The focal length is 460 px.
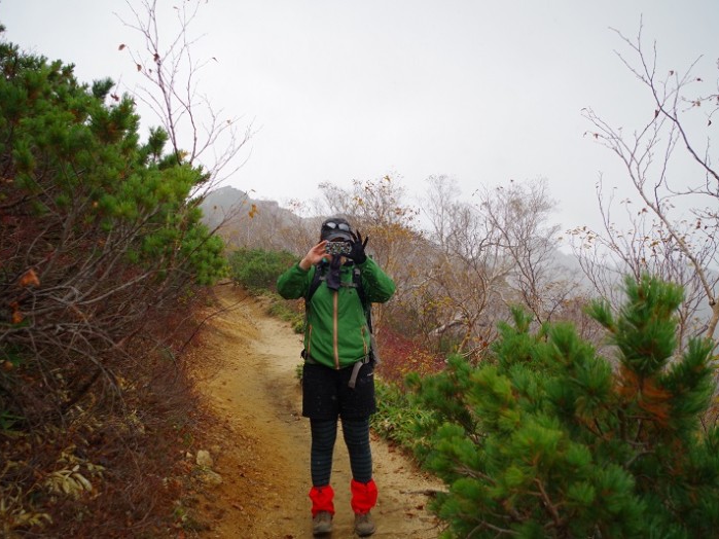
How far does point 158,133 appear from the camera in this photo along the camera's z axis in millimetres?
3618

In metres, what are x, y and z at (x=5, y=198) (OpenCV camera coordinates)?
(-2.15, -0.43, 2.80)

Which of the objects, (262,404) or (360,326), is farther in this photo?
(262,404)

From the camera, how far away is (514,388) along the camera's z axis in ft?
5.30

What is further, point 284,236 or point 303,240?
point 284,236

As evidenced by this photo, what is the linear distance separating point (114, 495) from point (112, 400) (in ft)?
1.81

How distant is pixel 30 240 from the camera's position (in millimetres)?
2891

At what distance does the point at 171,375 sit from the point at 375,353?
7.94ft

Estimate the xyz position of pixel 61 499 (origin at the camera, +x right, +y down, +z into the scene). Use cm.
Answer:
(-157, 121, 243)

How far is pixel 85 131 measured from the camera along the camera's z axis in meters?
2.31

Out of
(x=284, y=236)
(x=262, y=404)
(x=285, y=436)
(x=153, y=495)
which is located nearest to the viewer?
(x=153, y=495)

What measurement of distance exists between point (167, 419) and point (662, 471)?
348 cm

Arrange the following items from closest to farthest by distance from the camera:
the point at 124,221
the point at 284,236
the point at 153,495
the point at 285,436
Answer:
the point at 124,221
the point at 153,495
the point at 285,436
the point at 284,236

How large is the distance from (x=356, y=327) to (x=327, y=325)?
0.19m

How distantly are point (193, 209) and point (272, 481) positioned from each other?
2563 mm

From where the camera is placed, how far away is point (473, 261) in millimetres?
10224

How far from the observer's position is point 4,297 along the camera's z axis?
6.86ft

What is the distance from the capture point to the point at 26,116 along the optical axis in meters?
2.50

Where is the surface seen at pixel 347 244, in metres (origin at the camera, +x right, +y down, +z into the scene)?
(-0.08, -0.17, 3.02)

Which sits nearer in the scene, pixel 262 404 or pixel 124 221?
pixel 124 221

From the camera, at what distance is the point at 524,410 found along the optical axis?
147 centimetres

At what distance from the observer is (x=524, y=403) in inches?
60.1

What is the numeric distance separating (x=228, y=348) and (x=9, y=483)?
683cm
